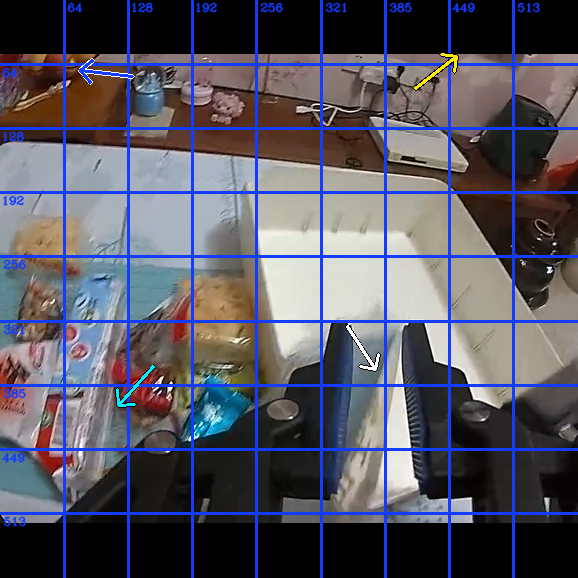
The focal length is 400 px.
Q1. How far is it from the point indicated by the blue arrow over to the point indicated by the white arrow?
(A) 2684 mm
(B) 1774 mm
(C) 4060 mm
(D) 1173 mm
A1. D

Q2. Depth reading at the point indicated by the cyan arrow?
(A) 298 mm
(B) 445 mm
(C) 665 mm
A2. A

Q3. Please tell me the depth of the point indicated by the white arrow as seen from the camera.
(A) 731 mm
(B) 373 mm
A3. B

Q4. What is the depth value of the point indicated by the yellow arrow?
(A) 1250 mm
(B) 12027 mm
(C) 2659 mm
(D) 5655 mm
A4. A

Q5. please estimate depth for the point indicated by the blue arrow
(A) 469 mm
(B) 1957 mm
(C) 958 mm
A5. C

